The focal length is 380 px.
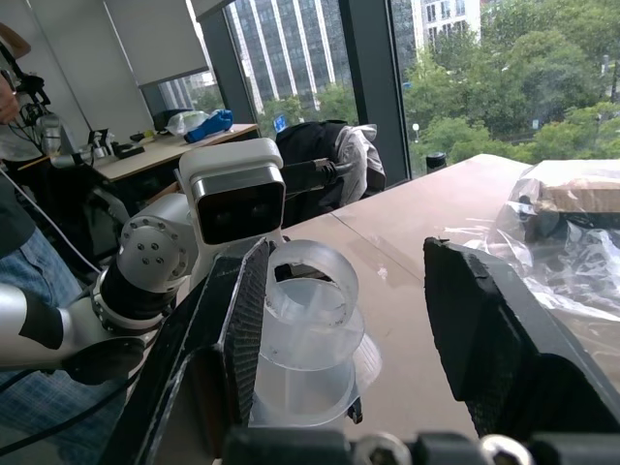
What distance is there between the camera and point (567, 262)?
1.219ft

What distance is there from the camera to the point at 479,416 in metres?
0.073

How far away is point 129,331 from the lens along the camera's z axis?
328 millimetres

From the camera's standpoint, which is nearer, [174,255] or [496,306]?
[496,306]

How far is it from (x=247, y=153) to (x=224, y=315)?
13.3 cm

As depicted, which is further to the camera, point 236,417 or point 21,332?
point 21,332

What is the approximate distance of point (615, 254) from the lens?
355mm

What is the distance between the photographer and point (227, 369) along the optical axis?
0.207 feet

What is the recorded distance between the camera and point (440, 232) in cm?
55.0

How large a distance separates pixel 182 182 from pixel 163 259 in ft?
0.382

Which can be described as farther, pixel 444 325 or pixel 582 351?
pixel 444 325

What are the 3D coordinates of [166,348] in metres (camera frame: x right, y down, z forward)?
(-0.023, 0.019, 0.063)

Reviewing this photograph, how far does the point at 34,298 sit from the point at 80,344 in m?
0.051

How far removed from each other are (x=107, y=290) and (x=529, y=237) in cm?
41.9

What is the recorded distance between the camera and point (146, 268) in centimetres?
29.2

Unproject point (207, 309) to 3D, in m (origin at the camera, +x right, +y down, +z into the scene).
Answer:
(-0.017, 0.014, 0.068)

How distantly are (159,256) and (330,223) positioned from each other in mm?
430

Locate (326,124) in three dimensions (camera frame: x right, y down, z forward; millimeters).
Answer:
(62, -286, 1019)

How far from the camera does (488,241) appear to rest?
0.439 metres

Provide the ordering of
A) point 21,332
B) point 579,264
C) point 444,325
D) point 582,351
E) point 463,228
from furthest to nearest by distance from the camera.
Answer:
point 463,228
point 579,264
point 21,332
point 444,325
point 582,351

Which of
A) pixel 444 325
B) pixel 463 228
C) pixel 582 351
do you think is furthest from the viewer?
pixel 463 228

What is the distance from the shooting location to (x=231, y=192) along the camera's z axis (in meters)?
0.180

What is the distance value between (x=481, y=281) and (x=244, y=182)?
0.425 ft
